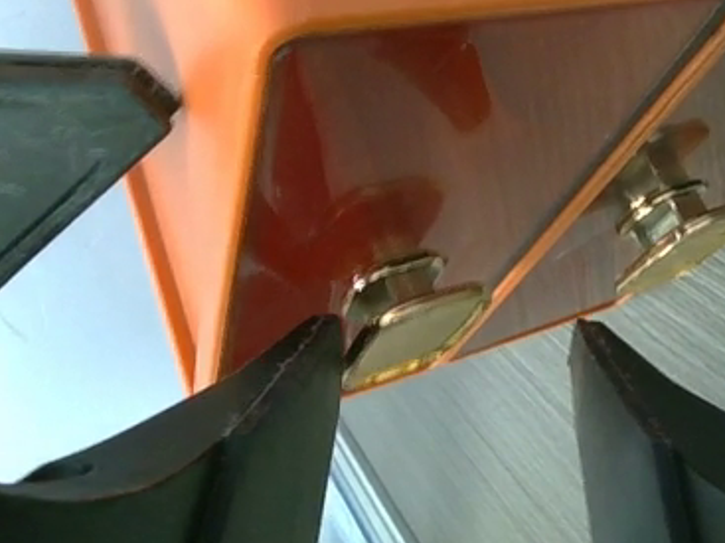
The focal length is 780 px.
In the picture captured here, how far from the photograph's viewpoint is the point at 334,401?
0.140 meters

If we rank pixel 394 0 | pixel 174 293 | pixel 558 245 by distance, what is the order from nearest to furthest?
1. pixel 394 0
2. pixel 558 245
3. pixel 174 293

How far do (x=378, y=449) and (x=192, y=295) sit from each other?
0.410 m

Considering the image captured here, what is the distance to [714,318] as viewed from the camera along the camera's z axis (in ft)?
0.736

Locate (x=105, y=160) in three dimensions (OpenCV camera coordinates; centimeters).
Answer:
(-4.5, -2.0, 14.5)

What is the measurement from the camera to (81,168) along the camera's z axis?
145 mm

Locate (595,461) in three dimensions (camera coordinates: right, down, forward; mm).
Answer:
(35, 28, 113)

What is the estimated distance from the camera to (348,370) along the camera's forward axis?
15.3 centimetres

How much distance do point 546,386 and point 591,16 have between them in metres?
0.258

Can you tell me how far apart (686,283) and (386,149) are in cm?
16.4

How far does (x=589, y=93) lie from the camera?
0.364 ft

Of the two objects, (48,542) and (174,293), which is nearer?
(48,542)

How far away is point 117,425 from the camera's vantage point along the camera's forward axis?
0.694m

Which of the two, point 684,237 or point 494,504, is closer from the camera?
point 684,237

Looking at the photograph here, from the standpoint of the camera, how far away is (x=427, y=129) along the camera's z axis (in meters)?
0.103

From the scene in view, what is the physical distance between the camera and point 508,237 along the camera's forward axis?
0.514 feet

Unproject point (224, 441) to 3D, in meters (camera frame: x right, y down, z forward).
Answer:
(-0.014, 0.018, 0.086)

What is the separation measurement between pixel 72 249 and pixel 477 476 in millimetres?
329

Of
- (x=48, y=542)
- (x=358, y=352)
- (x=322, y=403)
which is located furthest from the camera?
(x=358, y=352)

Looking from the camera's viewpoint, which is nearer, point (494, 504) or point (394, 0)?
point (394, 0)

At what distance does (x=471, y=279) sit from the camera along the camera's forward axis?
0.560ft

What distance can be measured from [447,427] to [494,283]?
0.278 m
